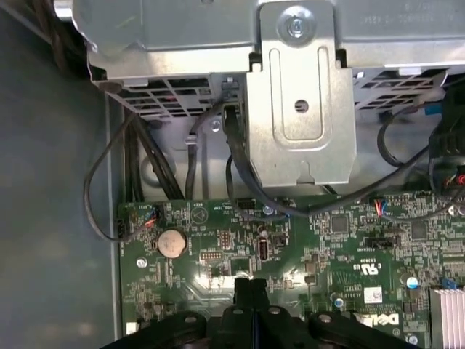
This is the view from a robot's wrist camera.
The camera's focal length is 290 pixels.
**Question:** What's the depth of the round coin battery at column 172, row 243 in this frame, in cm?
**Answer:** about 20.5 cm

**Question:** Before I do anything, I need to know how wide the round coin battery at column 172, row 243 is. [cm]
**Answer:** about 2.0 cm

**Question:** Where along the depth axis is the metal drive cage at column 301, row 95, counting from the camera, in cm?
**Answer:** about 13.0 cm

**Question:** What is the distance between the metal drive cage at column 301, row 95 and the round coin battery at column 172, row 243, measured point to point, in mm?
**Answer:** about 134 mm

